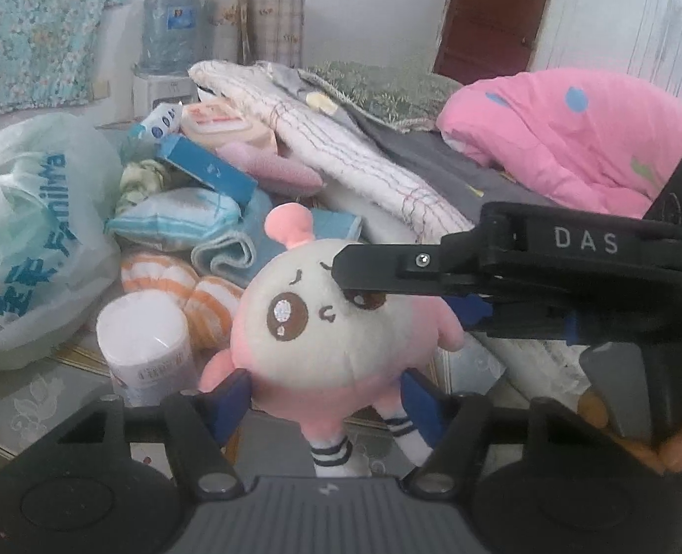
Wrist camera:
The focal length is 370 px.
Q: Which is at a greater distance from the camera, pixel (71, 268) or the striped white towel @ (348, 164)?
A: The striped white towel @ (348, 164)
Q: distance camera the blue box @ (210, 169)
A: 9.5 in
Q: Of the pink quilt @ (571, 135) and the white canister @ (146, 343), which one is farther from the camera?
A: The pink quilt
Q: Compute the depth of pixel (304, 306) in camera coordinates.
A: 5.6 in
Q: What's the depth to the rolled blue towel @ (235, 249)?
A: 9.3 in
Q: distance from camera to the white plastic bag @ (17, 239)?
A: 6.2 in
